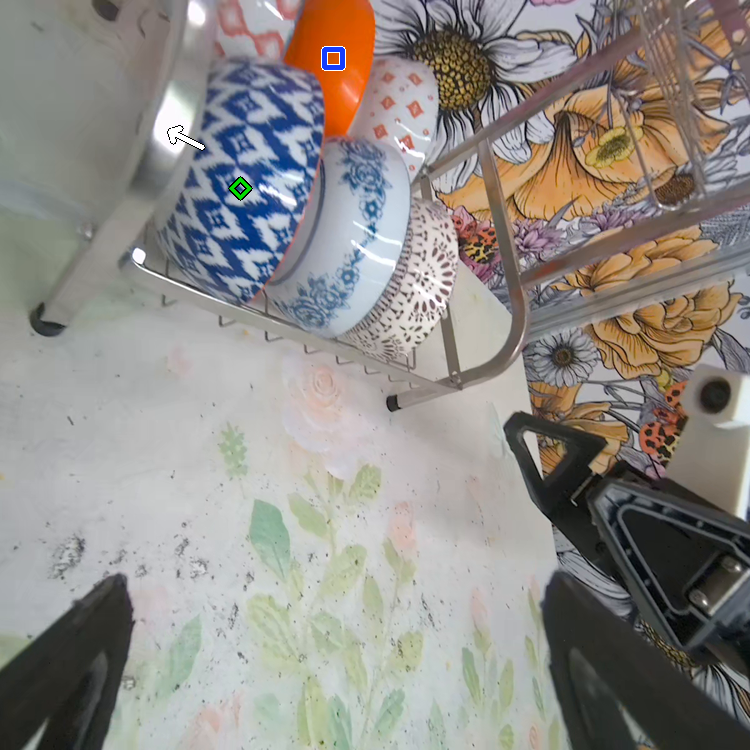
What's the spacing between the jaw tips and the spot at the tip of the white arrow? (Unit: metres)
approximately 0.141 m
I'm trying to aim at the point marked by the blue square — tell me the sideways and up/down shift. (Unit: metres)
left by 0.000 m / up by 0.127 m
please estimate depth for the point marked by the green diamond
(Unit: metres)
approximately 0.171 m
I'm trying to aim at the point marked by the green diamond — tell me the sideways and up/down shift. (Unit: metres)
left by 0.038 m / up by 0.070 m
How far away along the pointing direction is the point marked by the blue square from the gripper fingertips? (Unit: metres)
approximately 0.248 m
